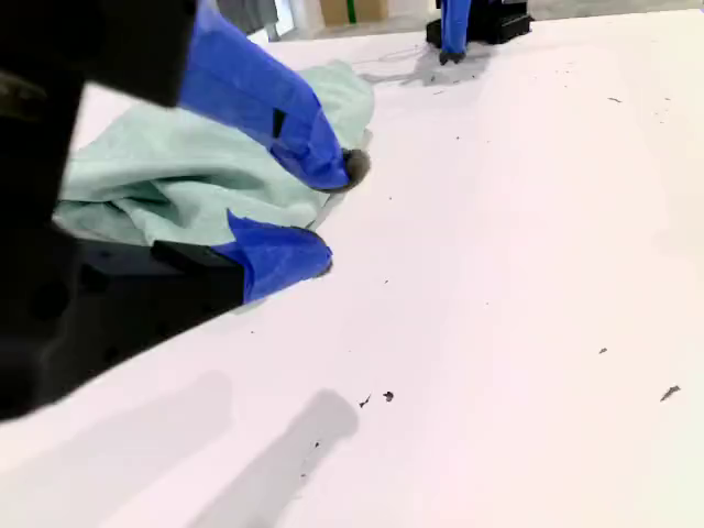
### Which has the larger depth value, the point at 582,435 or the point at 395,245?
The point at 395,245.

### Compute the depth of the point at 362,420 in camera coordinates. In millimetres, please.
138 mm.

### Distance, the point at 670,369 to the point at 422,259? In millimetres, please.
98 mm.

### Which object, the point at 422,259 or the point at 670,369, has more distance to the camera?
The point at 422,259.

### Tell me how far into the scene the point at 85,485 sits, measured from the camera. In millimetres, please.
131 mm.

